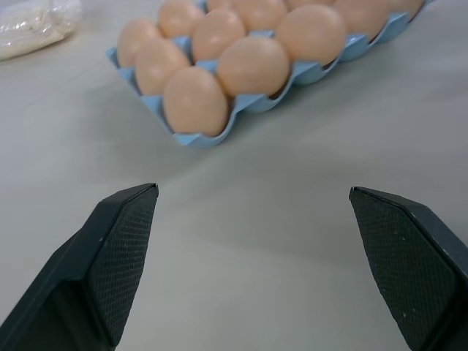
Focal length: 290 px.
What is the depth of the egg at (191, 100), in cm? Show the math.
Actual span ≈ 4.4 cm
Endpoints: (163, 97), (228, 104)
Span in the image = sqrt((228 - 163)^2 + (104 - 97)^2) = 65 px
Depth = focal length * actual span / span in the image = 290 * 4.4 / 65 = 19.6 cm
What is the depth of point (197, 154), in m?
0.204
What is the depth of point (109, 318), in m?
0.064
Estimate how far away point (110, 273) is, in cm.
6.4
